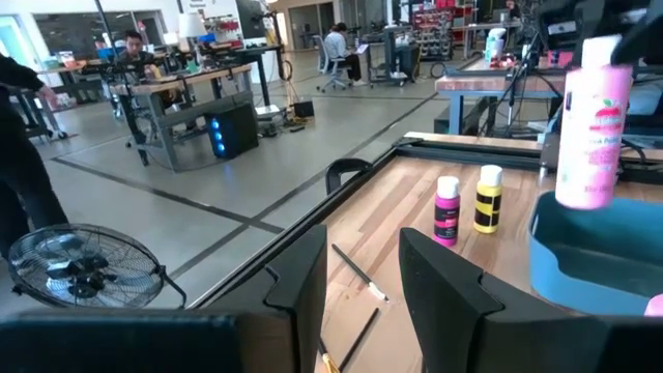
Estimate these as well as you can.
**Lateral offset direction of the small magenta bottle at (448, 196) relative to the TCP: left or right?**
right

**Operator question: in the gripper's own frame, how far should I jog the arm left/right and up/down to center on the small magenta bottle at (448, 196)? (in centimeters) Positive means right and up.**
(14.2, -10.6)

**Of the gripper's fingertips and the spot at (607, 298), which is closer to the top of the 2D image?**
the gripper's fingertips

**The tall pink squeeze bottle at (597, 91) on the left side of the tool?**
no

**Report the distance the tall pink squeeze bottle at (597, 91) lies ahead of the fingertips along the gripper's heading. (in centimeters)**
21.8

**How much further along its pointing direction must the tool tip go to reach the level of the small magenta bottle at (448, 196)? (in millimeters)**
322

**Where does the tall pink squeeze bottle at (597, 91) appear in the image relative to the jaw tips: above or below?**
above

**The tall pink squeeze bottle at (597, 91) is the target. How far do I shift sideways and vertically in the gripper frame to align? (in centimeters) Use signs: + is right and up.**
(22.9, 3.6)

